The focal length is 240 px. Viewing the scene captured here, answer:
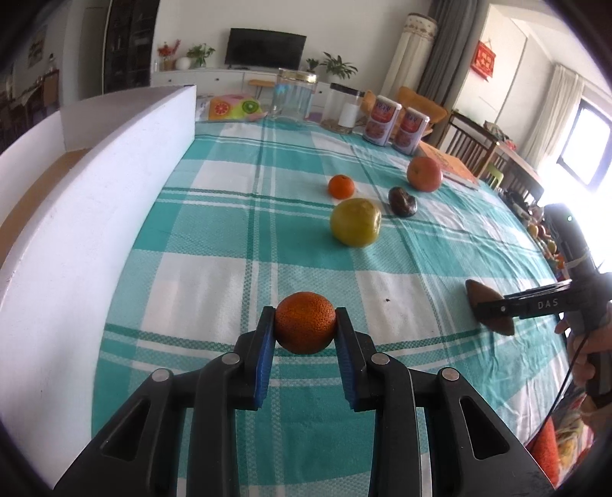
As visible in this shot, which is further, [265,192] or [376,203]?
[376,203]

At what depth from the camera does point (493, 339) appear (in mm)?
196

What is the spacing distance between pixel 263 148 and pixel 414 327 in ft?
1.105

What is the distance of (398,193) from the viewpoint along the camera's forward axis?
29.8 cm

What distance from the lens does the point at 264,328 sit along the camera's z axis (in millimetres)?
97

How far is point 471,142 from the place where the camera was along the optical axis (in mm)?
1609

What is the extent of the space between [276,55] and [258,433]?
3021 mm

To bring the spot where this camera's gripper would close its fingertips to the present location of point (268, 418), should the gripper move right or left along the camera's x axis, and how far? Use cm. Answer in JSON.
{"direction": "left", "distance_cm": 2.1}

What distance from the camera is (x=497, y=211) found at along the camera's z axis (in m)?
0.492

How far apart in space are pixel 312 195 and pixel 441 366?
0.240 meters

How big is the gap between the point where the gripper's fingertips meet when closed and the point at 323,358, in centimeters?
5.2

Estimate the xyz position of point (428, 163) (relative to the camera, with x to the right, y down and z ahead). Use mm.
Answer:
(220, -157, 351)

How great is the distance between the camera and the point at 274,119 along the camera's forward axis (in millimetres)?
462

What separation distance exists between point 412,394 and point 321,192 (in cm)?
27.2

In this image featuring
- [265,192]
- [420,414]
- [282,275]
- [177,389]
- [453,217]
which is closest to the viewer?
[177,389]

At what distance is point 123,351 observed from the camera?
0.119 meters

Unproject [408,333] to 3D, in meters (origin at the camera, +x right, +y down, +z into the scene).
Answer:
(0.093, 0.071, 0.184)

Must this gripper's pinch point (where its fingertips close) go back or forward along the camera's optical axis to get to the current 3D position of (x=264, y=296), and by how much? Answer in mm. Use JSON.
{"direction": "forward", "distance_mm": 51}

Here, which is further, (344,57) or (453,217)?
(344,57)

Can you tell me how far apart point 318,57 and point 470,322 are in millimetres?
2950

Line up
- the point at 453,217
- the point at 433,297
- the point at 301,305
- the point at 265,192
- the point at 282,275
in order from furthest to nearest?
the point at 453,217
the point at 265,192
the point at 433,297
the point at 282,275
the point at 301,305

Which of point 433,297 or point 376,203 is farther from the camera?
point 376,203

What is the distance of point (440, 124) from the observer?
75.88 inches

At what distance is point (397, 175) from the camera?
41.1 cm

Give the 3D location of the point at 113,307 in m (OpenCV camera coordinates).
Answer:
(-0.147, 0.042, 0.136)

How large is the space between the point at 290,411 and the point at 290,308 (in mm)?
78

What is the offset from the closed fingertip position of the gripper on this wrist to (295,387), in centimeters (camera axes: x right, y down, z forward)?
(-0.5, 5.5, 0.9)
